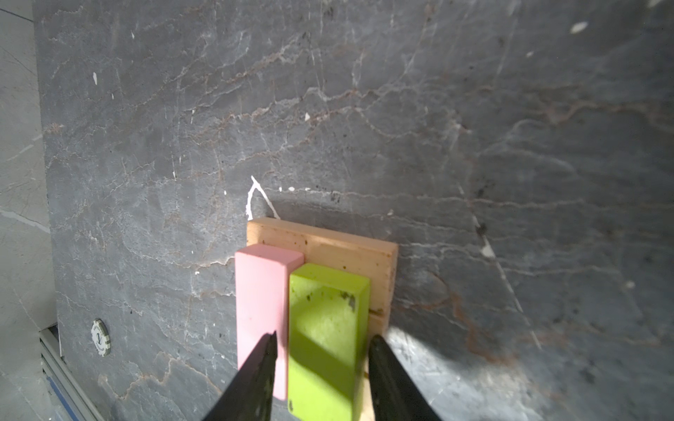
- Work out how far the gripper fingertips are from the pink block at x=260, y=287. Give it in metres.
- I'd put it at 0.034 metres.
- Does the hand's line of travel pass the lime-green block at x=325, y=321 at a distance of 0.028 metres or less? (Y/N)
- Y
